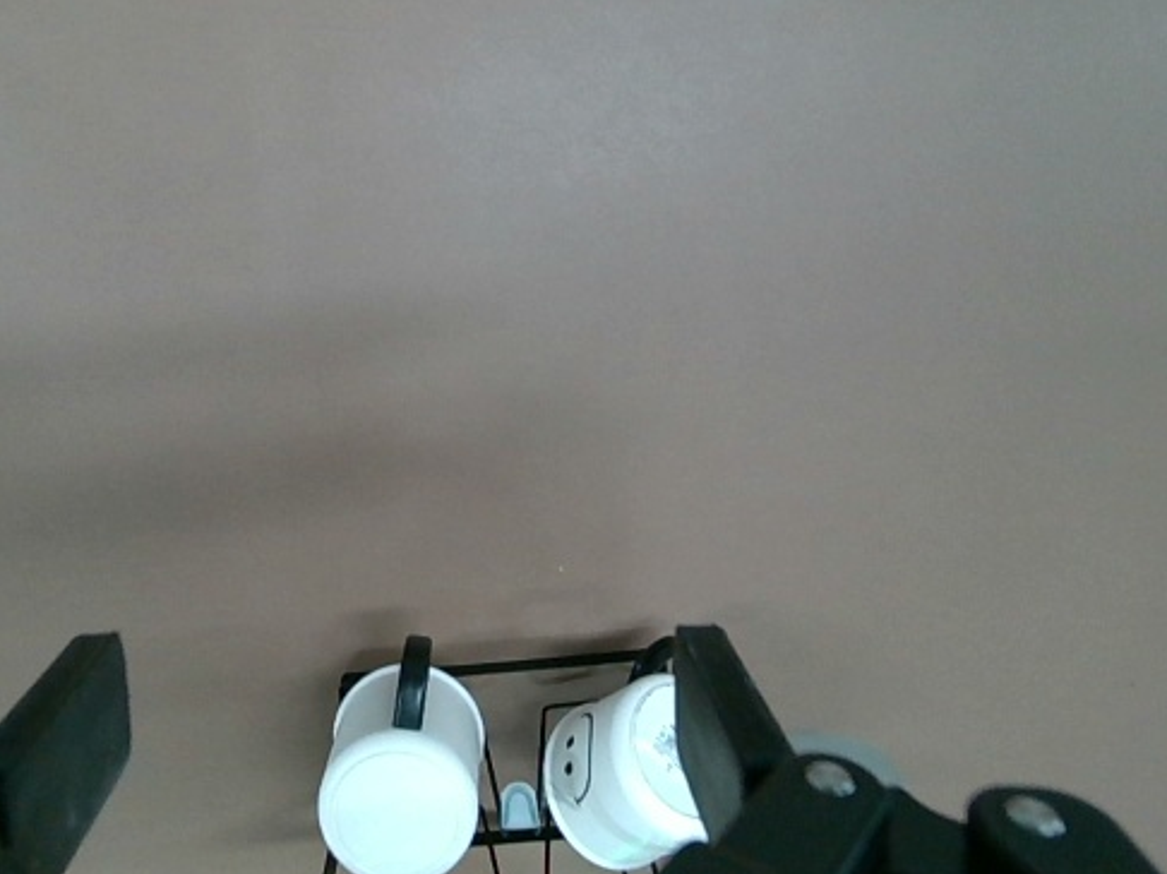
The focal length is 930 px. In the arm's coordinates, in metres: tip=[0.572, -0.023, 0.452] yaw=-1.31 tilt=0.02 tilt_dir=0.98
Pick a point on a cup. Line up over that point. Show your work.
Cup: at (402, 771)
Where the gripper would land: (452, 328)
Offset right in the image ≈ -0.027 m
Offset up in the image ≈ -0.226 m
Image right, in the arm's axes = (cos(yaw), sin(yaw)) = (cos(-1.31), sin(-1.31)) = (0.258, -0.966)
Image up, in the arm's axes = (-sin(yaw), cos(yaw)) = (0.966, 0.258)
Move = offset right × image right + offset up × image up = -0.027 × (0.258, -0.966) + (-0.226) × (0.966, 0.258) = (-0.225, -0.032) m
New position = tip + move = (0.572, -0.023) + (-0.225, -0.032) = (0.347, -0.055) m
Length of the move = √((-0.225)² + (-0.032)²) = 0.227 m
Lined up already (within 0.02 m)? 0.227 ≥ 0.02, so no
